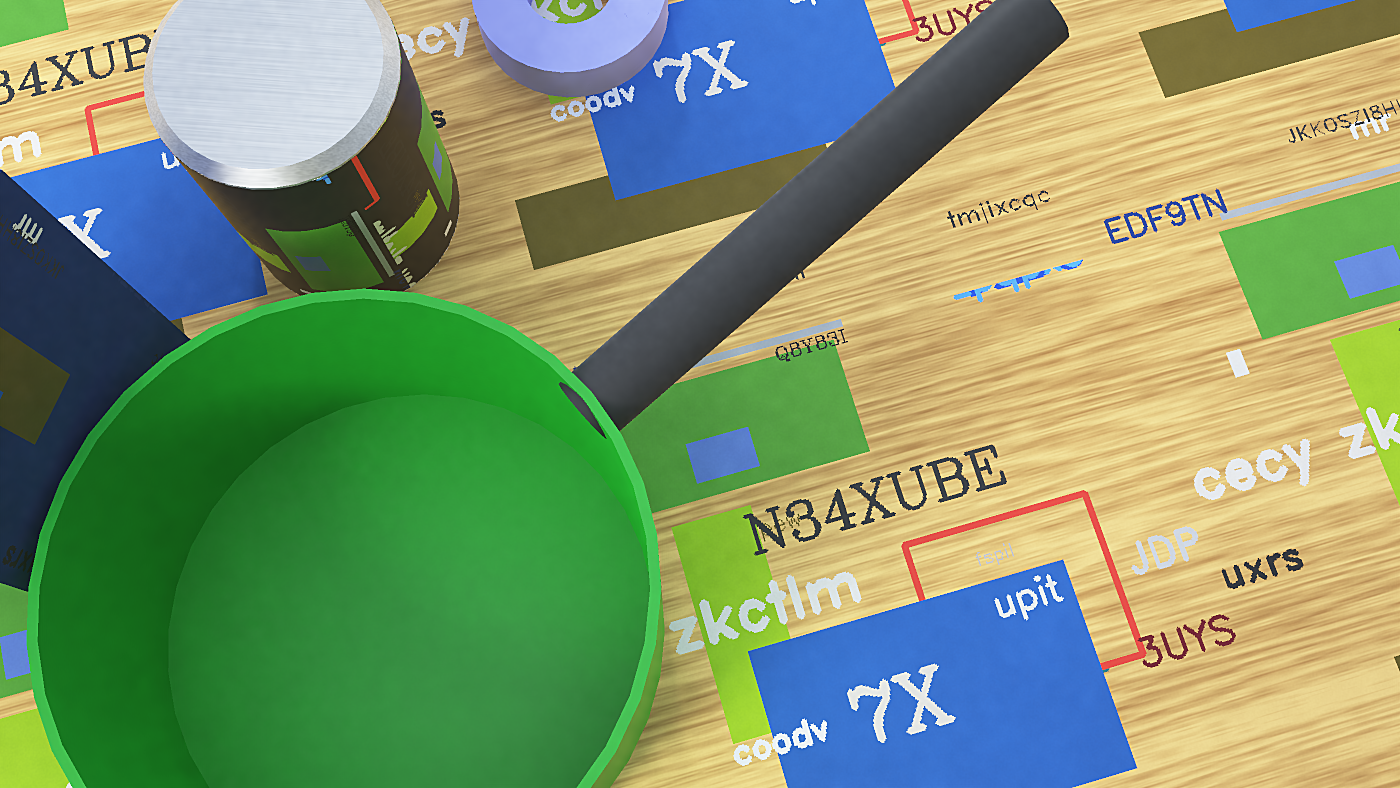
Input: Between the can at (306, 137) and pixel (796, 478), which is at greater depth?
Output: pixel (796, 478)
Input: Between pixel (237, 37) and pixel (181, 319), which is at greater depth?
Output: pixel (181, 319)
Input: Between pixel (235, 257) and pixel (45, 250), which is at greater depth?
Output: pixel (235, 257)
Input: I'd like the distance from the camera to pixel (539, 682). Answer in centimetres. Leave out the unit.
Output: 48.6
Input: Please report the distance between the lens and the pot at (417, 511). Answer in centimetres. Leave out the unit.
Output: 50.2
Input: So how far is the can at (306, 137) from the pot at (417, 511)? Answer in centimetres. Leave out the unit.
Output: 13.7
